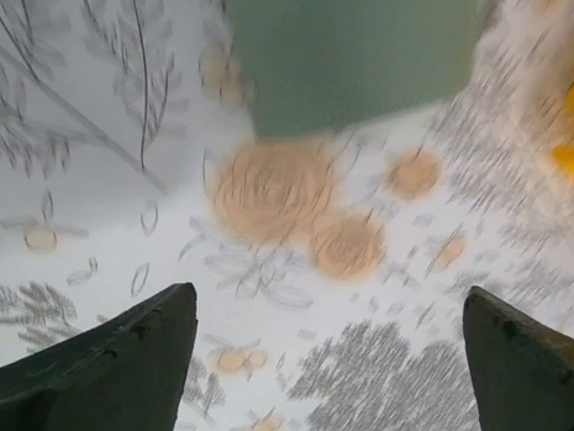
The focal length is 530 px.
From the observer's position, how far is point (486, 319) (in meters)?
0.119

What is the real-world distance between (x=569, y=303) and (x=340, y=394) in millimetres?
134

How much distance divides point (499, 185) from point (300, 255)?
0.295 ft

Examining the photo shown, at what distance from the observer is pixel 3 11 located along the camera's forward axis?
0.144m

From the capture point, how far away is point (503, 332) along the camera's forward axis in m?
0.108

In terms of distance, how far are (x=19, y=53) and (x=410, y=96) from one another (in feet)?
0.377

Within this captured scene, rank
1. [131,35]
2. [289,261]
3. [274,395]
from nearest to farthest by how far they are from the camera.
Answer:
[131,35] → [289,261] → [274,395]

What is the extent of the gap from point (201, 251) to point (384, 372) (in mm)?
116

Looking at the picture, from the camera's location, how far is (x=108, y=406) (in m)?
0.094

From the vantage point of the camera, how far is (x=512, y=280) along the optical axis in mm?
249

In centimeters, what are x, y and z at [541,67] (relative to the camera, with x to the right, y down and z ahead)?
(9.8, -5.7, 19.7)

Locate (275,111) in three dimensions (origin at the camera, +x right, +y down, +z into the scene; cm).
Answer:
(-0.3, -3.2, 16.4)

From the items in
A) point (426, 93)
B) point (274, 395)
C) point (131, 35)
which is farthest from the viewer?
point (274, 395)

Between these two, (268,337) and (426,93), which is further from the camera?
(268,337)

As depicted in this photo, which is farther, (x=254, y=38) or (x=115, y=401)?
(x=254, y=38)

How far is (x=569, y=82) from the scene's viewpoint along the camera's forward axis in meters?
0.204

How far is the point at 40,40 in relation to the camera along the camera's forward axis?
0.149 meters

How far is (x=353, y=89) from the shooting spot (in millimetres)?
166

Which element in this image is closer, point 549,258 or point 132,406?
point 132,406

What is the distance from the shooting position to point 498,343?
11.2cm

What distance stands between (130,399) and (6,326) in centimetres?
10.4

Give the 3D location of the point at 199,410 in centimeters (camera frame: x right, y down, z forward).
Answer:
(-3.7, 8.4, 22.9)

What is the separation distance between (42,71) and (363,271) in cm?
13.4
